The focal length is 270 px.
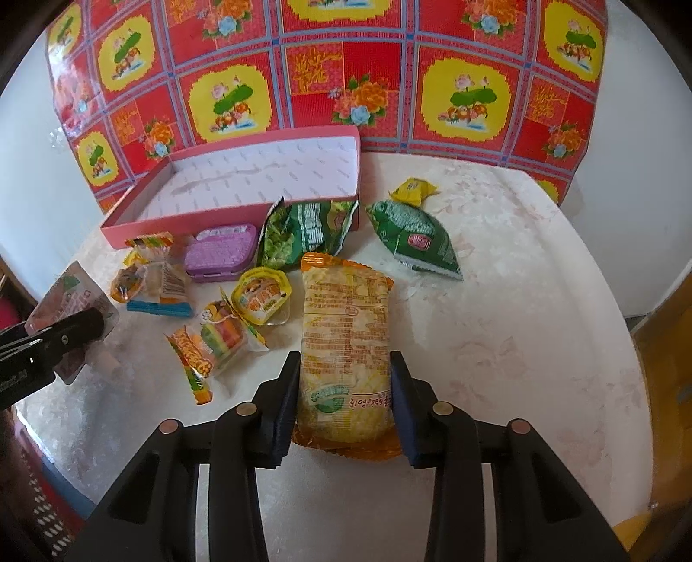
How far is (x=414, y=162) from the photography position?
0.911ft

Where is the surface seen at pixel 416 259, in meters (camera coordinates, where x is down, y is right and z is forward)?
(-0.018, 0.040, 0.148)

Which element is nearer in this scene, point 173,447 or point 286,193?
point 173,447

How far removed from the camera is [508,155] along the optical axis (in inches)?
10.96

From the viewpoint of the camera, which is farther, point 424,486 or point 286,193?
point 286,193

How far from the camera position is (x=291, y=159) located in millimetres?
283

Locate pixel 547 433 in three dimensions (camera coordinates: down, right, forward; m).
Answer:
(0.077, 0.108, 0.097)

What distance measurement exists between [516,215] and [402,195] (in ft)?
0.37

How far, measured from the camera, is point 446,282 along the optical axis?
0.17m

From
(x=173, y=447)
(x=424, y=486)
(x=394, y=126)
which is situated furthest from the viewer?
(x=394, y=126)

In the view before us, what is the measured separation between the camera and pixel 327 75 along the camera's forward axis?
0.23m

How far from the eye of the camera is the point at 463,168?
267mm

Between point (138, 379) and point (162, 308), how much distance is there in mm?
52

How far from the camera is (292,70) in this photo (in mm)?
219

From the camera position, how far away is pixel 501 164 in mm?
292

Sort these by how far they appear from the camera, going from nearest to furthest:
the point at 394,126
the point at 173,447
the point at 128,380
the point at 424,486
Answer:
the point at 173,447 < the point at 424,486 < the point at 128,380 < the point at 394,126

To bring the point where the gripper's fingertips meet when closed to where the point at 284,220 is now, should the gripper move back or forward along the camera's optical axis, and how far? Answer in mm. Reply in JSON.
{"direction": "forward", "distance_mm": 30}

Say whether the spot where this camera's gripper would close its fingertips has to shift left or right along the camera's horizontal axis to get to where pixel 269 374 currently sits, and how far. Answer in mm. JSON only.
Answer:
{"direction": "left", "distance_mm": 42}

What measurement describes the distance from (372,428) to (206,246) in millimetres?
165

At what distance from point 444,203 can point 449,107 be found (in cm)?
14.1

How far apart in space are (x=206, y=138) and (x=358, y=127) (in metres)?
0.20

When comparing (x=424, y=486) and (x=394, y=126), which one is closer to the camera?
(x=424, y=486)

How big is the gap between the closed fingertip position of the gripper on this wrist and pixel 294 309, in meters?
0.05

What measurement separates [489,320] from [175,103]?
419mm

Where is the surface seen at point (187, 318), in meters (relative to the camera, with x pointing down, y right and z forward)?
(0.019, -0.107, 0.155)

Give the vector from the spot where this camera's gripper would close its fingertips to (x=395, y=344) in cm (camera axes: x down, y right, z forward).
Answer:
(-0.7, 2.6, 1.2)

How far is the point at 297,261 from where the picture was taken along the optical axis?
0.545 ft
